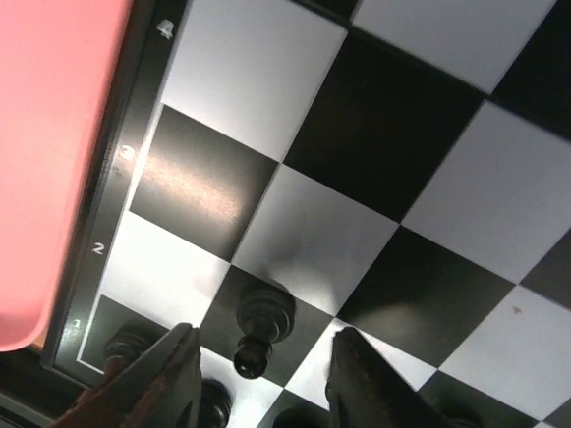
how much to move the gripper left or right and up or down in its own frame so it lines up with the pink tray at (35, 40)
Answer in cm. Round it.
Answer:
6 centimetres left, 7 centimetres up.
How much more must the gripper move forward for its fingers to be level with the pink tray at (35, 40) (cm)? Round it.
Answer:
Roughly 4 centimetres.
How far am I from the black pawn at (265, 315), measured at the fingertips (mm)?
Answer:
Roughly 9 millimetres.
